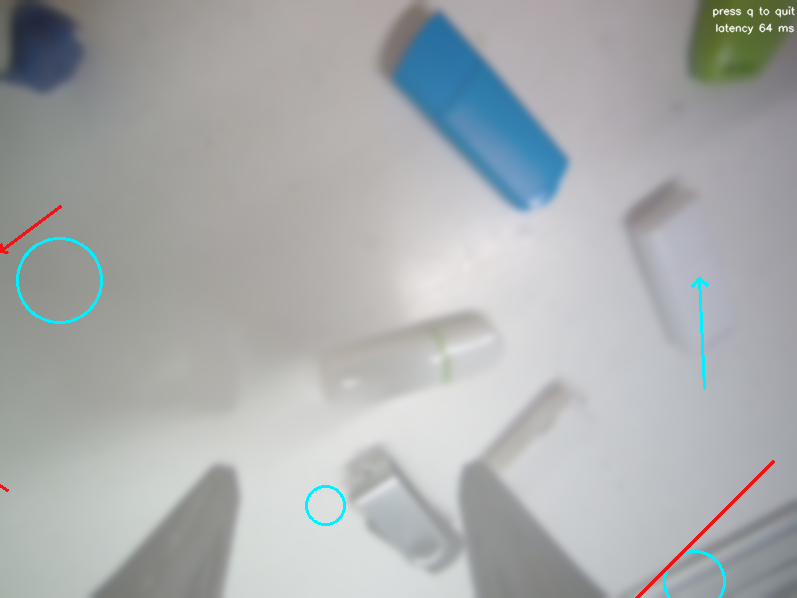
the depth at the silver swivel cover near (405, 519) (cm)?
approx. 12.6 cm
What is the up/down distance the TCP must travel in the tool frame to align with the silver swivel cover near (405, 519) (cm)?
4.0 cm down
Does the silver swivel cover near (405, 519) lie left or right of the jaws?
right
